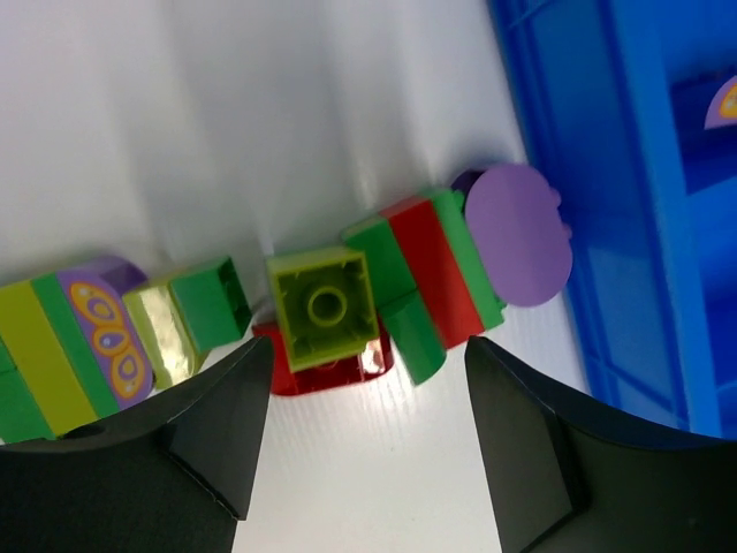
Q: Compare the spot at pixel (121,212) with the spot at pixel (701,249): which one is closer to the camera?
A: The spot at pixel (121,212).
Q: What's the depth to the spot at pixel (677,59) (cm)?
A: 20.6 cm.
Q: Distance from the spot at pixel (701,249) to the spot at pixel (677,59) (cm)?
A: 9.4 cm.
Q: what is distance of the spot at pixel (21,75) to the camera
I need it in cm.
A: 17.9 cm.
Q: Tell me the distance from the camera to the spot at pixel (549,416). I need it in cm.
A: 8.3 cm.
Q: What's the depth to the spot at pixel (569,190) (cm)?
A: 19.1 cm.
